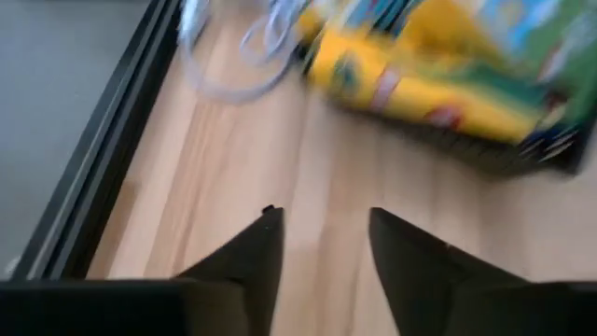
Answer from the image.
Which way should the camera pan to bring the dark frame rail @ (103, 160) to the centre of the view, right or left? Answer: left
Measured horizontally, which side edge of the photo is a longer distance from the crayon box @ (421, 79): right or left? Answer: left
